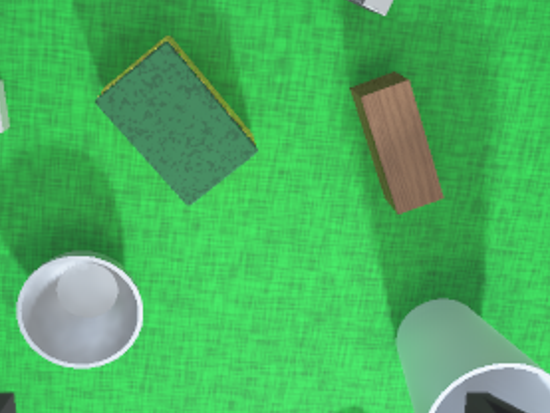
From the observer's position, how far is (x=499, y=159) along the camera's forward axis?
47.0 centimetres

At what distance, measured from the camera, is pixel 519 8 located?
43.4 centimetres

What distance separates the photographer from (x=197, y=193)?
1.357 feet

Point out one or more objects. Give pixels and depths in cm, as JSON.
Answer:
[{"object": "sponge", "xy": [177, 122], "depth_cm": 39.6}, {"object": "block", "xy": [398, 141], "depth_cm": 42.5}, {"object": "bowl", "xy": [80, 310], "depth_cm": 46.9}, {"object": "cup", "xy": [455, 354], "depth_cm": 42.8}]

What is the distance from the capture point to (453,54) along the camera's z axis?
17.32 inches

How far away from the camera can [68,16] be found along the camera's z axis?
15.82 inches

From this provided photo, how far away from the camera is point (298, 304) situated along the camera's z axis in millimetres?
492
